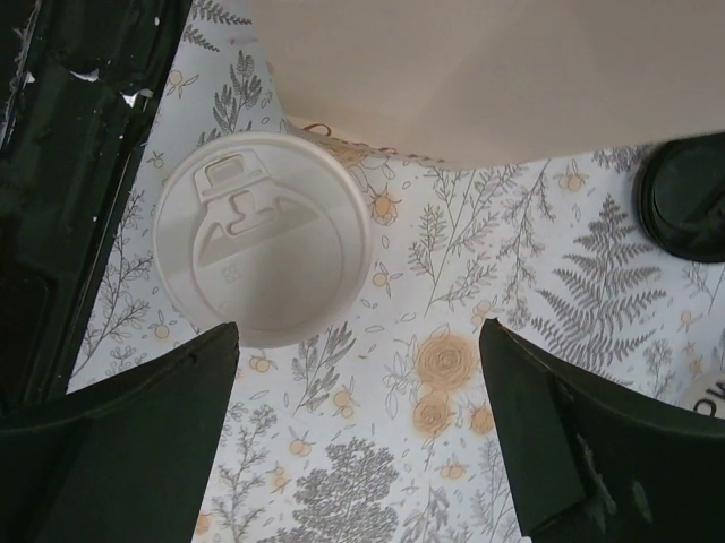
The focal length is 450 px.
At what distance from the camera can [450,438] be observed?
0.329 meters

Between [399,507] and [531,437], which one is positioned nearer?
[531,437]

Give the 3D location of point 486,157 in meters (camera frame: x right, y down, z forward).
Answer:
(0.059, -0.056, 0.211)

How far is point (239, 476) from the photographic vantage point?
0.316m

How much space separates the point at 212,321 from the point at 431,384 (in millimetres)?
189

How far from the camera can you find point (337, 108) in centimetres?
18.9

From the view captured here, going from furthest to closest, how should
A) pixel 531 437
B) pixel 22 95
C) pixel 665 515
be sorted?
pixel 22 95
pixel 531 437
pixel 665 515

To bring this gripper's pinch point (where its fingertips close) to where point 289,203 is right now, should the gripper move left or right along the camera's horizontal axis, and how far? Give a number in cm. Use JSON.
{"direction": "left", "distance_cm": 2.7}

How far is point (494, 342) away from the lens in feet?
0.445

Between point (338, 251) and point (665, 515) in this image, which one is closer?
point (665, 515)

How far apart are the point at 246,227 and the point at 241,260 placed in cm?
1.3

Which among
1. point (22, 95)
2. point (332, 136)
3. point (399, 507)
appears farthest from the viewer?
point (399, 507)

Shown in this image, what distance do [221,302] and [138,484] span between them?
96 millimetres

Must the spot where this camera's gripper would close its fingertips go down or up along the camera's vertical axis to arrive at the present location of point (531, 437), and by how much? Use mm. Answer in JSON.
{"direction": "down", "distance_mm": 19}

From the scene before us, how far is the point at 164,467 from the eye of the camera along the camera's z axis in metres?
0.096

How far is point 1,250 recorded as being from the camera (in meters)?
0.275

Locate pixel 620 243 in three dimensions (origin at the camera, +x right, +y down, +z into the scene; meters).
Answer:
(0.184, -0.023, 0.317)

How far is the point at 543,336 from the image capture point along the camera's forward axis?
1.059ft

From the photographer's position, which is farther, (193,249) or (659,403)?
(193,249)

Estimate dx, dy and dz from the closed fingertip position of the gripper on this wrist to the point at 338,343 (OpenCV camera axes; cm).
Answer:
(-1.6, 2.7, 15.8)

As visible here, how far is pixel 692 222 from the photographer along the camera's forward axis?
302 millimetres

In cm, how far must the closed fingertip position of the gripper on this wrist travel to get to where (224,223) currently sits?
6.8

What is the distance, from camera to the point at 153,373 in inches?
3.87

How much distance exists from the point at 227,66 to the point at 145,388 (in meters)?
0.238

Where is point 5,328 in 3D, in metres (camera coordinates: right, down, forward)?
(-0.227, 0.033, 0.279)

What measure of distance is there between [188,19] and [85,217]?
0.137 meters

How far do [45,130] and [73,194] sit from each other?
39 mm
